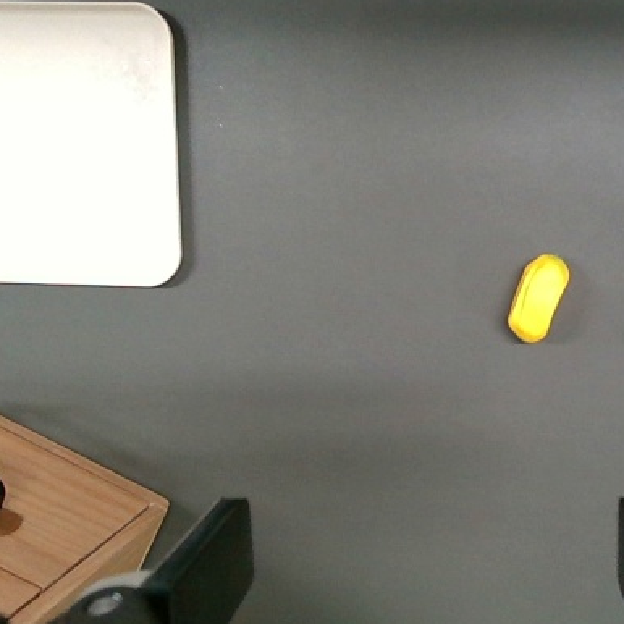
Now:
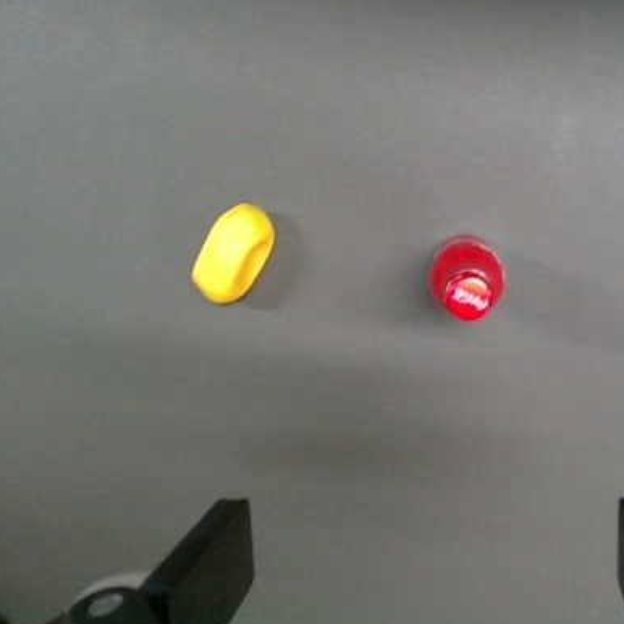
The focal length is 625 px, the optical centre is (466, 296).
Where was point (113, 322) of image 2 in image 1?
[432, 370]
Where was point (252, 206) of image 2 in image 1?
[552, 255]
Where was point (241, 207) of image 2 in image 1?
[544, 258]
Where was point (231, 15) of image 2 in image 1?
[513, 95]
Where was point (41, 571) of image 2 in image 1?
[384, 589]
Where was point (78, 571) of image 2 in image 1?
[415, 587]
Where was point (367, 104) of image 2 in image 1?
out of view
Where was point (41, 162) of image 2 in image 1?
[362, 242]
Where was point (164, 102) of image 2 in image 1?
[461, 177]
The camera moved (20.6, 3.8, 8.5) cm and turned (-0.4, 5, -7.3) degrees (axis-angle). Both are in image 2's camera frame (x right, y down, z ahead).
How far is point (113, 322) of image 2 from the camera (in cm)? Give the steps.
Match in image 1: (432, 370)
Lens distortion: small
Without the rotation = (432, 370) rotated by (0.4, -5, 7.3) degrees = (368, 358)
Shift in x = 368 - 113 = 255 px
Pixels from centre = 368 - 466 = -98 px
Depth = (focal length * move right - pixels from centre * move ahead) / shift = (625 * 20.6 - (-98) * 8.5) / 255 = (12875 - (-833)) / 255 = 13708 / 255 = 53.8 cm
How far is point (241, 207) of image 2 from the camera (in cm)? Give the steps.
Match in image 1: (544, 258)
Lens distortion: small
Without the rotation = (544, 258) rotated by (0.4, -5, 7.3) degrees = (494, 261)
Shift in x = 494 - 241 = 253 px
Pixels from centre = 494 - 466 = 28 px
Depth = (focal length * move right - pixels from centre * move ahead) / shift = (625 * 20.6 - 28 * 8.5) / 253 = (12875 - 238) / 253 = 12637 / 253 = 49.9 cm
